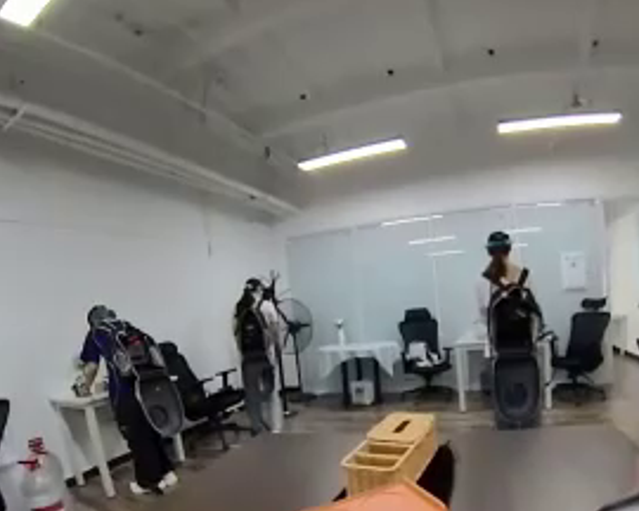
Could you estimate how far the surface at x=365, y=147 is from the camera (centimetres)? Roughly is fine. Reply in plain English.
The depth of the surface at x=365, y=147 is 374 centimetres.

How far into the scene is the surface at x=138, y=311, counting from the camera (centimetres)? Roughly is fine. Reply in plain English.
From the viewpoint of this photo, the surface at x=138, y=311 is 331 centimetres away.

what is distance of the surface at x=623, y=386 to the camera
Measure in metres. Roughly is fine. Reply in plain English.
Measured from the camera, the surface at x=623, y=386 is 2.90 metres away.

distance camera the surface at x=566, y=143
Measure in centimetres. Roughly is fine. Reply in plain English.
The surface at x=566, y=143 appears at a camera distance of 370 centimetres.

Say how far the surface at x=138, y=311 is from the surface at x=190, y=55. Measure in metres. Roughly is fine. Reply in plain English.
A straight line from the surface at x=138, y=311 to the surface at x=190, y=55 would be 2.45 metres long.

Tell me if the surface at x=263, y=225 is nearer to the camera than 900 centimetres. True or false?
True.

